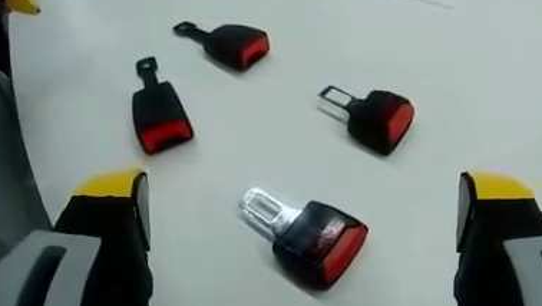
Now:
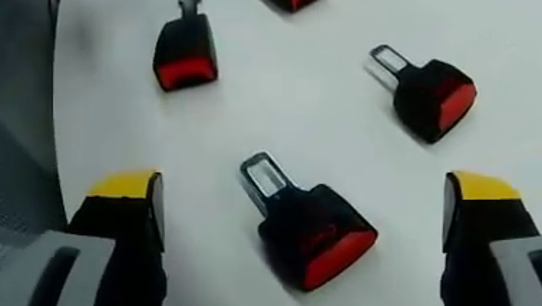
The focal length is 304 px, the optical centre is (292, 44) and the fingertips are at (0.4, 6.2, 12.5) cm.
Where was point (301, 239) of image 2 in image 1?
[309, 246]
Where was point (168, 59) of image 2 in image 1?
[148, 125]
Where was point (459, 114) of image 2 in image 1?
[403, 127]
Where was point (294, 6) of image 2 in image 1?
[244, 65]
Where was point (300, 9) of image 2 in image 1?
[249, 67]
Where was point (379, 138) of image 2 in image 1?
[343, 159]
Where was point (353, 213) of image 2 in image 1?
[344, 216]
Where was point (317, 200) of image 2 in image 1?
[312, 213]
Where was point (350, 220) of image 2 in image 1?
[344, 221]
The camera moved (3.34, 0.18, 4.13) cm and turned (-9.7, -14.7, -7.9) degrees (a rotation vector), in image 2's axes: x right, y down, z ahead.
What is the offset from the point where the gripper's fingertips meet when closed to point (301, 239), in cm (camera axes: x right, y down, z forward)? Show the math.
Same point in image 1: (309, 246)
Lens distortion: significant, but it mostly cancels in the depth
Without the rotation = (309, 246) rotated by (9.7, 14.7, 7.9) degrees = (361, 190)
Disparity in x = 361 − 301 = 60 px
Pixels from centre = 361 − 292 = 69 px
Depth = (focal length × move right − pixels from centre × move ahead) ÷ disparity = (304 × 3.34 − 69 × 4.13) ÷ 60 = (1015.36 − 284.97) ÷ 60 = 730.39 ÷ 60 = 12.2 cm
Right of the camera ≈ 0.4 cm
Down from the camera ≈ 9.1 cm
From the fingertips = (right, down, depth) − fingertips = (0.4, 9.1, 12.2) − (0.4, 6.2, 12.5) = (0.0, 2.9, -0.3) cm
Between the fingers? no
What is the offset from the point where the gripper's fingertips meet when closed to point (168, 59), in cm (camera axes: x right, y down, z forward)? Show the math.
Same point in image 1: (148, 125)
Lens distortion: too large to triangulate
Depth by eye ≈ 22.9 cm
Right of the camera ≈ -9.9 cm
Down from the camera ≈ 1.2 cm
From the fingertips = (right, down, depth) − fingertips = (-9.9, 1.2, 22.9) − (0.4, 6.2, 12.5) = (-10.3, -5.0, 10.4) cm
Between the fingers? no
